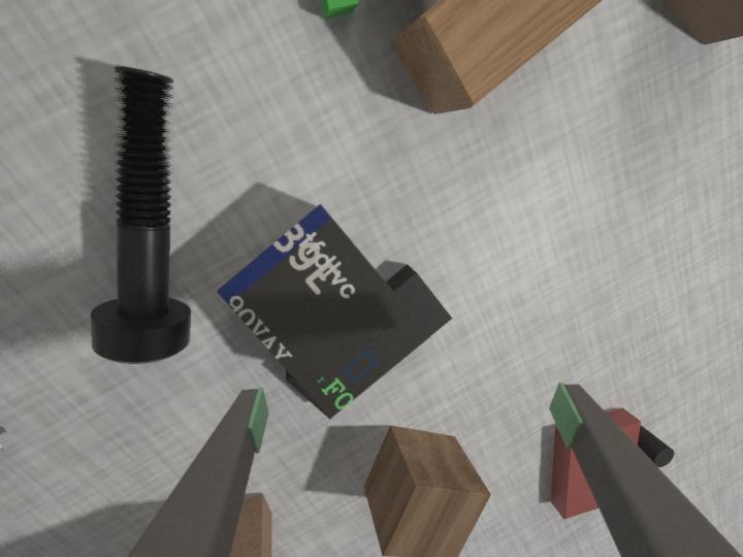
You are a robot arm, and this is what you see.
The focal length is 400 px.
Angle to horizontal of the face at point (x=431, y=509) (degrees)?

0

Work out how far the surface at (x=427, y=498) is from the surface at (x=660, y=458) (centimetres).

18.9

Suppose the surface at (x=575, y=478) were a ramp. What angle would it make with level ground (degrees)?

0

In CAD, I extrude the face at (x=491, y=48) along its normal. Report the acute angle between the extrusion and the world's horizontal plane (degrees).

90

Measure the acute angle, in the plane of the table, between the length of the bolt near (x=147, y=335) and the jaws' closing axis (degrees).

79

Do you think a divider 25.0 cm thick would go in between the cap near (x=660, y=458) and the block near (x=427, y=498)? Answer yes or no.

no

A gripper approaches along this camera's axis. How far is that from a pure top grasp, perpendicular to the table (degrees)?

23

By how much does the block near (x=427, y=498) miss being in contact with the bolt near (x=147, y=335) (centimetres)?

13.0

